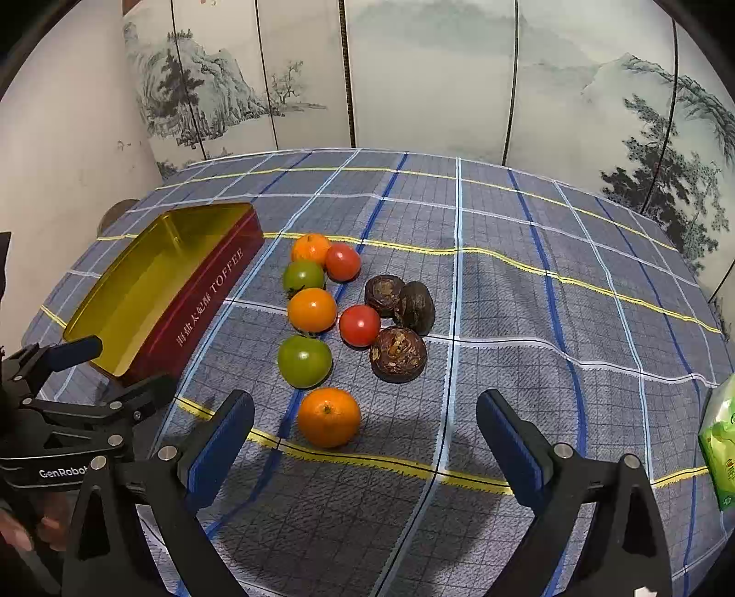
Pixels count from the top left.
Work out how far the checked desk seen at column 505, row 298 is from the camera's viewpoint. A rough figure will do. Answer: approx. 0.24 metres
Work out how far point column 480, row 505 is from the camera's viewpoint. A rough figure will do. Answer: approx. 0.13 metres
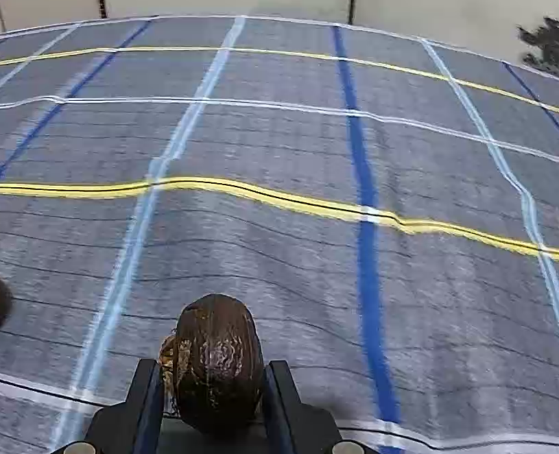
Work out how far the dark wrinkled fruit seen at column 217, row 365 is from the camera's viewpoint. A rough figure will do. Answer: approx. 0.10 metres
Work out how far point column 172, row 297 is from the camera's viewpoint. A rough figure will do. Answer: approx. 0.16 metres
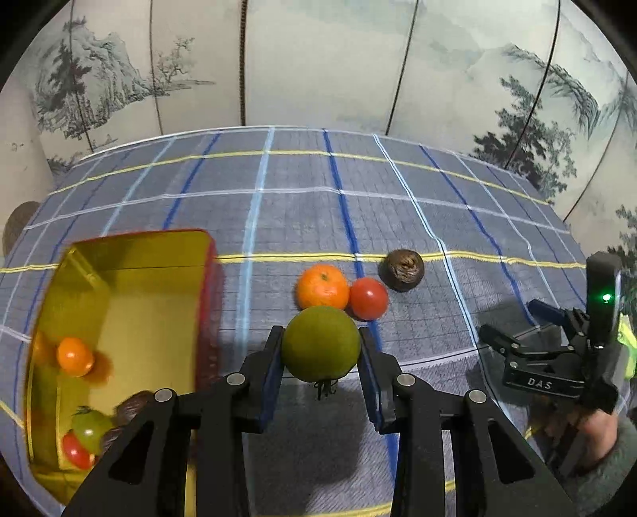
Work out how far point column 259, row 308 is from the camera's viewpoint. A rough figure will do. Answer: approx. 0.19 metres
Work out how far the red tomato seen at column 368, row 298 is from the camera's viewpoint. A rough figure will do. Answer: approx. 0.18 metres
